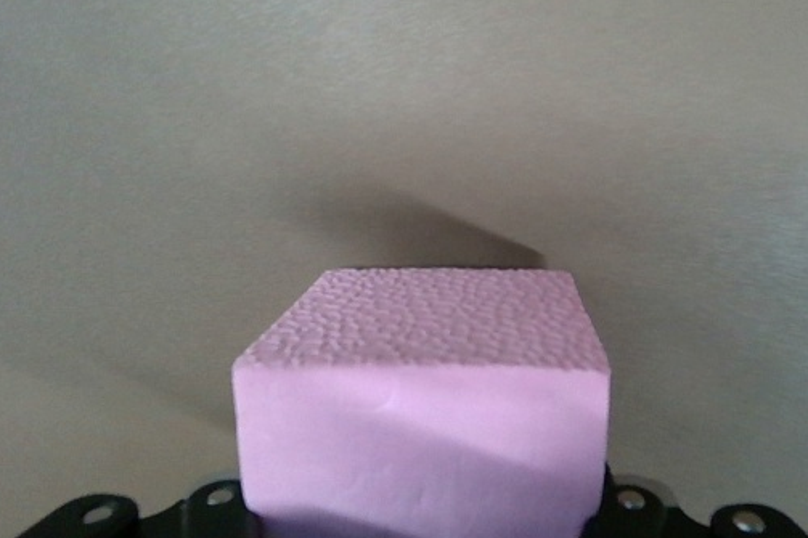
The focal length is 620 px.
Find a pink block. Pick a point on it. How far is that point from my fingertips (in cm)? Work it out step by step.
Where the fingertips would meet: at (443, 457), depth ≈ 16.4 cm
Pink block: at (424, 407), depth ≈ 10.1 cm
Ahead = object depth − fingertip depth = 10.1 − 16.4 = -6.3 cm
Right of the fingertips ≈ 0.1 cm
Down from the fingertips ≈ -3.2 cm
Straight-line distance = √(ahead² + right² + down²) = √((-6.3)² + 0.1² + (-3.2)²) = 7.1 cm
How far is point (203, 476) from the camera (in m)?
0.180
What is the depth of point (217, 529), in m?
0.101
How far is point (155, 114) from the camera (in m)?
0.159
